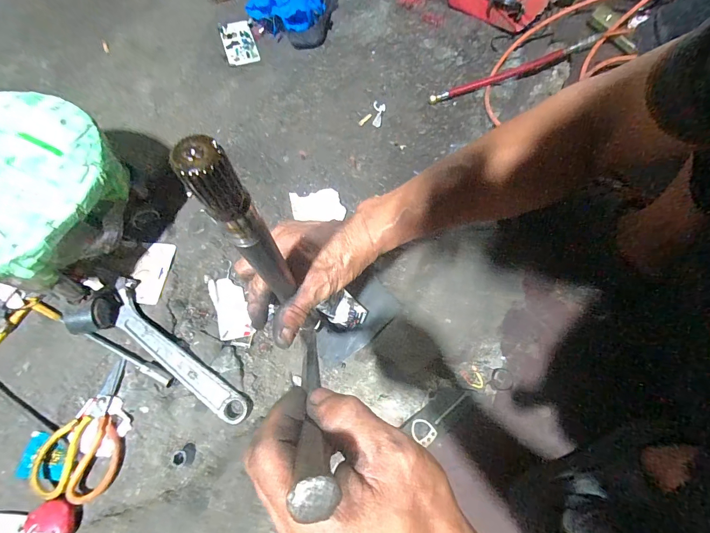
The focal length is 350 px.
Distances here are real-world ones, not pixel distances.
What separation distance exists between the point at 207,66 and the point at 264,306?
2.362 ft

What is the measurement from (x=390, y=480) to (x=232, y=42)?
92.2 cm

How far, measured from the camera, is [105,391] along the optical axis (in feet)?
1.630

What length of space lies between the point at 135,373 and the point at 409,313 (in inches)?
16.49

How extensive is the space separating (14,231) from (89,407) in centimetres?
25.2

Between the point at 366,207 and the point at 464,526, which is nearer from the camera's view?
the point at 464,526

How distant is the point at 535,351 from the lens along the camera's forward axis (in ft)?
1.569

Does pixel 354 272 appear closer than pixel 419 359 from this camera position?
Yes

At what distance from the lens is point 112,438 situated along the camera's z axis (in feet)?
1.556

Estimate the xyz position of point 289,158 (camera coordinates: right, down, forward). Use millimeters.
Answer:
(-131, -213, 684)

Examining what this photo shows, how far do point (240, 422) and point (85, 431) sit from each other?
0.209 meters

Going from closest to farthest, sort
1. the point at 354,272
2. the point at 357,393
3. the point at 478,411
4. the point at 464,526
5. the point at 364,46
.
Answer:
the point at 464,526 → the point at 354,272 → the point at 478,411 → the point at 357,393 → the point at 364,46

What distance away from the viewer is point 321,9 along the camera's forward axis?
726 millimetres

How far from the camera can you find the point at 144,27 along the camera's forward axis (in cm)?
84.5

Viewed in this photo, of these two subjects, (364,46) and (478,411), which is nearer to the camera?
(478,411)

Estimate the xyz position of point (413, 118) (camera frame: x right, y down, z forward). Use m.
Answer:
(0.123, -0.311, 0.728)

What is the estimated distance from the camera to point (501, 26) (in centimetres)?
78.0

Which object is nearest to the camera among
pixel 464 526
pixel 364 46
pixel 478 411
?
pixel 464 526

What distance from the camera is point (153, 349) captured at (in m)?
0.515

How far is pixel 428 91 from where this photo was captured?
0.755 meters

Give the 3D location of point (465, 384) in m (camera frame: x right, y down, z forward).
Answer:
(0.148, 0.158, 0.462)

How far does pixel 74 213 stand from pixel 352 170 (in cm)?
44.6

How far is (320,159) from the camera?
26.97 inches
